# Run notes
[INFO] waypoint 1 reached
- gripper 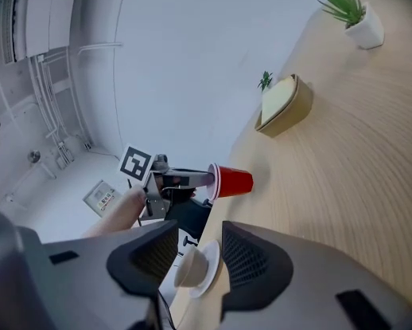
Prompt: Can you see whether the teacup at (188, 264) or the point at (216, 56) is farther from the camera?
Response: The point at (216, 56)

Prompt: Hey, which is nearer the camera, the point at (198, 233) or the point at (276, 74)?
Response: The point at (276, 74)

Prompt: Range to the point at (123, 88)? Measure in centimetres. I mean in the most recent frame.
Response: 96 centimetres

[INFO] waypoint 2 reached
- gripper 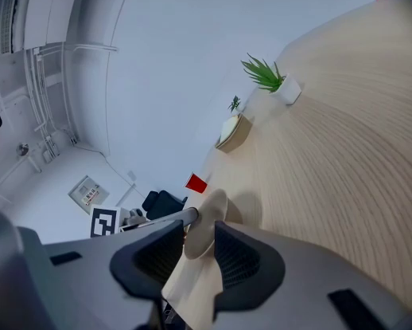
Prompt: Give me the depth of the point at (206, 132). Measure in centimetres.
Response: 106 centimetres

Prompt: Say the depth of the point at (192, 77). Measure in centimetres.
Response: 79 centimetres

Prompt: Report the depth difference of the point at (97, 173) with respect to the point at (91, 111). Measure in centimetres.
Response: 39 centimetres

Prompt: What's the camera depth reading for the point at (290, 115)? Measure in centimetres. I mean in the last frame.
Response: 20 centimetres

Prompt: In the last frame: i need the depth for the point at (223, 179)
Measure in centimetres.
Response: 36 centimetres

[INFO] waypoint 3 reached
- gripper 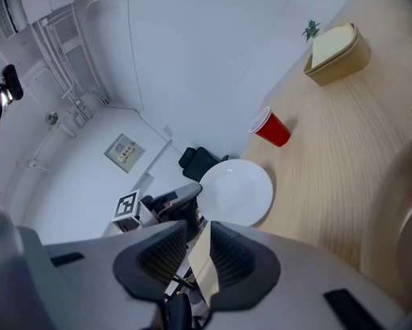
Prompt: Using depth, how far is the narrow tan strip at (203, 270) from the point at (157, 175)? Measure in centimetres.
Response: 173 centimetres

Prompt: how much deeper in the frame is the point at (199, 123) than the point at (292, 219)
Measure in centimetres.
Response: 127 centimetres

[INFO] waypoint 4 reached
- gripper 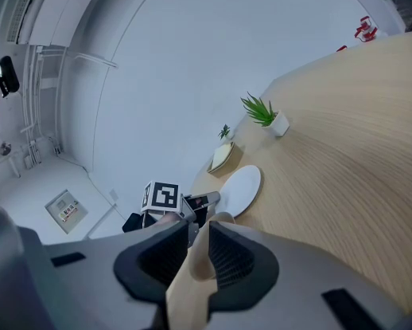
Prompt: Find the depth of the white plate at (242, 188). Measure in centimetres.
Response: 29 centimetres

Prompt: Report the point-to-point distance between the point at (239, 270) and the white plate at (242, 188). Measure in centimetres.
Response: 24 centimetres

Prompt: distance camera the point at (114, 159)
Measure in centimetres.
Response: 132 centimetres

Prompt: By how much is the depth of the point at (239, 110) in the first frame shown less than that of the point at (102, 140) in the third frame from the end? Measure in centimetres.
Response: 77 centimetres

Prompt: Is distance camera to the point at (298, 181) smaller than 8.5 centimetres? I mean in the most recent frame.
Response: No

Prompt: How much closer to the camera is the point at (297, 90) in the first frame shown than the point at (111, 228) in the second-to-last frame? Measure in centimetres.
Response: 115 centimetres

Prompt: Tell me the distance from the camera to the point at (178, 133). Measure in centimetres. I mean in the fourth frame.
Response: 103 centimetres

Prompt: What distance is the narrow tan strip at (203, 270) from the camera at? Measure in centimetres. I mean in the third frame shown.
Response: 23 centimetres

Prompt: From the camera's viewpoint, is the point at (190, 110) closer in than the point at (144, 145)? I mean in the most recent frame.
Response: Yes

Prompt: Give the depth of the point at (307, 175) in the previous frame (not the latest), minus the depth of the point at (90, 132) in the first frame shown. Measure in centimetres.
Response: -149 centimetres

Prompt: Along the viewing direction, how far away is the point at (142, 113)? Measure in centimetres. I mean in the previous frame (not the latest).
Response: 182 centimetres

